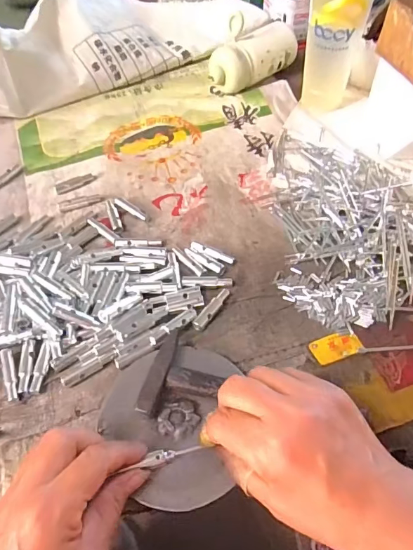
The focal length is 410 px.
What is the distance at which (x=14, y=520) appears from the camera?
0.24 metres

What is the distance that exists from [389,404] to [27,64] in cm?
63.7

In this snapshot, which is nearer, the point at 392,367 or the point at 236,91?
the point at 392,367

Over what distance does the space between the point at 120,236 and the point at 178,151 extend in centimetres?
17.2

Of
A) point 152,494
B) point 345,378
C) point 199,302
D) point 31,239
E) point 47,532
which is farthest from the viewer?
point 31,239

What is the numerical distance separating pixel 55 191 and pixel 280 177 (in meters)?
0.29

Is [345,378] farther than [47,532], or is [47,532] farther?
[345,378]

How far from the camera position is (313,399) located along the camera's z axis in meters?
0.26

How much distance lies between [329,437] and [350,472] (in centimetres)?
2.1

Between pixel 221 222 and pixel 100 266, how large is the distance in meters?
0.15

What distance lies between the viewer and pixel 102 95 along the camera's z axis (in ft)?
2.12

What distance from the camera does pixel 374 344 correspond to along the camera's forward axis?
37.0 cm

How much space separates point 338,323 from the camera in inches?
15.17

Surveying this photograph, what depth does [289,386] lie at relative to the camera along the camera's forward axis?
266mm

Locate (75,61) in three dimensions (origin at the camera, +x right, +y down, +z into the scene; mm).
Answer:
(-201, -328, 626)

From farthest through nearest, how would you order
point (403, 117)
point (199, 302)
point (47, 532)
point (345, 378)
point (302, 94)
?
point (302, 94)
point (403, 117)
point (199, 302)
point (345, 378)
point (47, 532)

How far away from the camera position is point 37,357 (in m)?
0.37

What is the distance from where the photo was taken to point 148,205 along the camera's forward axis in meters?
0.50

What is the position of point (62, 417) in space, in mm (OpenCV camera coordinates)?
(-121, 119, 341)

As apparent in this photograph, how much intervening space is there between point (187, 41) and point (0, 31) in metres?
0.30

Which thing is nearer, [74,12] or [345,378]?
[345,378]

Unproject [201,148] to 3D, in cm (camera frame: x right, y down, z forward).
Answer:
(-0.7, -17.6, 56.8)

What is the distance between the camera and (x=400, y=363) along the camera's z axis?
0.36 m
